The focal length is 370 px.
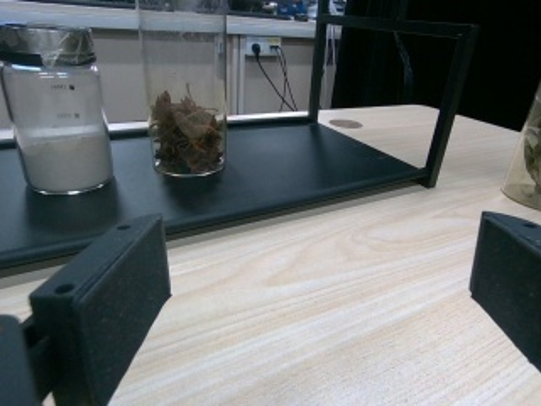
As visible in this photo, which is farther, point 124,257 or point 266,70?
point 266,70

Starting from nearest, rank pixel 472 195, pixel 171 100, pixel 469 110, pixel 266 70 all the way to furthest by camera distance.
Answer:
1. pixel 171 100
2. pixel 472 195
3. pixel 469 110
4. pixel 266 70

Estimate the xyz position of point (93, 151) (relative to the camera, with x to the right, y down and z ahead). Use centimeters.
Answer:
(-12.5, -3.7, 26.6)

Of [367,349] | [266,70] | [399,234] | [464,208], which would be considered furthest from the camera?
[266,70]

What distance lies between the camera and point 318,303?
0.628ft

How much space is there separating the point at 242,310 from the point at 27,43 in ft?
0.649

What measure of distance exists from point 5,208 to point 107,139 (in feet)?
0.259

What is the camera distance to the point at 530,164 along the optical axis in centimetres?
30.0

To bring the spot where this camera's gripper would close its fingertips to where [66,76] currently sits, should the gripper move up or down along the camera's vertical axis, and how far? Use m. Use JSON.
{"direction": "up", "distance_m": 0.086}

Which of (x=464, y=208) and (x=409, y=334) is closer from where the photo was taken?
(x=409, y=334)

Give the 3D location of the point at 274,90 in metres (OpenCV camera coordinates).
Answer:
(0.023, -0.536, 1.750)

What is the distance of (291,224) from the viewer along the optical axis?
263 millimetres

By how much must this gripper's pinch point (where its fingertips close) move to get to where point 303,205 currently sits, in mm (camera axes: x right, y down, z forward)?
(9, -6, 162)

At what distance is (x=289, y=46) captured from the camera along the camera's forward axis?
167.6 centimetres

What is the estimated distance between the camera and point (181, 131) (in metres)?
0.287

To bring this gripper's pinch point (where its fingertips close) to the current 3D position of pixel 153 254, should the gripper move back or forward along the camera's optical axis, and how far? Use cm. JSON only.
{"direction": "back", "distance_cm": 1.9}

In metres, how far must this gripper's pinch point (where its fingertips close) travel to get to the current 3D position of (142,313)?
0.055

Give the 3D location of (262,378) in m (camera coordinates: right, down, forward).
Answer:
(-0.003, 0.072, 0.150)

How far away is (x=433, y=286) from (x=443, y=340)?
0.135ft

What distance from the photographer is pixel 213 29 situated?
26.7 cm

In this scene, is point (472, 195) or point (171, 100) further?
point (472, 195)

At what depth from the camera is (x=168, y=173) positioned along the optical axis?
304 millimetres

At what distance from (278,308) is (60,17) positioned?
4.976ft

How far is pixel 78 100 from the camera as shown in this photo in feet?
0.806

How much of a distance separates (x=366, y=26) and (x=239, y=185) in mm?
211

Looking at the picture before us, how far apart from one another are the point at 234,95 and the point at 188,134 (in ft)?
4.766

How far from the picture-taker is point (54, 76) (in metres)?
0.231
